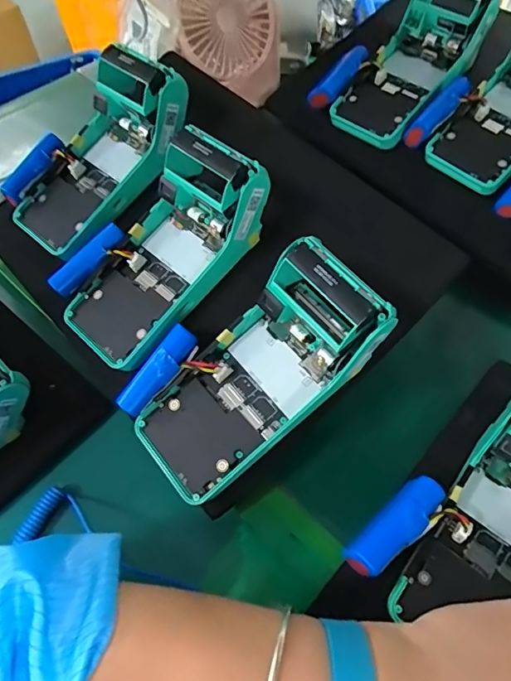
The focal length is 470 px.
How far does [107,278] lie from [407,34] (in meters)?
0.388

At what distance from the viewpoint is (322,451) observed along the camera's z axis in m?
0.340

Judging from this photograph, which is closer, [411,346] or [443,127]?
[411,346]

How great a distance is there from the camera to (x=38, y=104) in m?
0.532

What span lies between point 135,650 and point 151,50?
1.694ft

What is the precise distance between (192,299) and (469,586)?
0.250 metres

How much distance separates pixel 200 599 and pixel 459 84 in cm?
46.2

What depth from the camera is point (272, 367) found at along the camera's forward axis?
0.312 m

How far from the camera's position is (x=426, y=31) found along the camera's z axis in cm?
44.9

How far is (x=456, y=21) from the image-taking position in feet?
1.416

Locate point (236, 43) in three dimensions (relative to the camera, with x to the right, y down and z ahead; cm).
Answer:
(-2.1, -32.2, 50.7)

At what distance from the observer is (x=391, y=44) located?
46.5 centimetres

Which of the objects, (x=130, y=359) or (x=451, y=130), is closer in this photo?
(x=130, y=359)

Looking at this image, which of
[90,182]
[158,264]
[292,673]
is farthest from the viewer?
[90,182]

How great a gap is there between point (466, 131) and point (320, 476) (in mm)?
334

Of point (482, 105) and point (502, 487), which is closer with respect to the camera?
point (502, 487)

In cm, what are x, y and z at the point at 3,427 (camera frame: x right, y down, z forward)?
(-17.6, 6.1, 32.8)

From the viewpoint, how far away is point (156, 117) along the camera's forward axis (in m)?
0.360

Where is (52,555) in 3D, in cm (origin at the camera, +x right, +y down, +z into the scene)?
(-9.7, 10.3, 22.3)

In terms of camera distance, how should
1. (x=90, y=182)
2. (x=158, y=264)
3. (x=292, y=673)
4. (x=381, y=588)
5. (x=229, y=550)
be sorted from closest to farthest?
(x=292, y=673)
(x=381, y=588)
(x=229, y=550)
(x=158, y=264)
(x=90, y=182)

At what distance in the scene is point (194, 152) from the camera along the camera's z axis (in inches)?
12.35

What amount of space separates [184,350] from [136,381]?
3.7cm

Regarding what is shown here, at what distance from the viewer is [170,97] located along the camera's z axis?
1.170 ft
